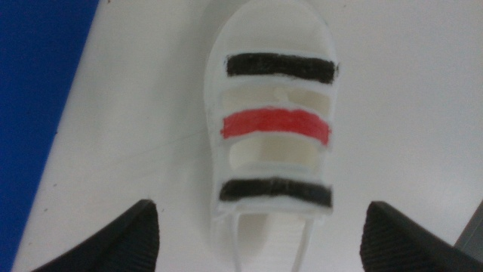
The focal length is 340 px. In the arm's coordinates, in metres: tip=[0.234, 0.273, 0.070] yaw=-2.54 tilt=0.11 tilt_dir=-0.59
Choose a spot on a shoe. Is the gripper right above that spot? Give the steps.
Shoe: pixel (273, 113)
Where the gripper would land: (260, 224)
Gap right in the image ≈ 0.004 m
Gap up in the image ≈ 0.037 m
Image right, in the arm's axes = (cos(yaw), sin(yaw)) = (cos(-2.54), sin(-2.54)) = (-0.824, -0.566)
Image up, in the arm's axes = (-sin(yaw), cos(yaw)) = (0.566, -0.824)
Move = gap right × image right + gap up × image up = 0.004 × (-0.824, -0.566) + 0.037 × (0.566, -0.824) = (0.018, -0.033) m
New position = tip + move = (0.234, 0.273) + (0.018, -0.033) = (0.252, 0.240) m
Length of the move = √(0.018² + (-0.033)²) = 0.038 m
Lined up (within 0.02 m)? 0.038 ≥ 0.02, so no
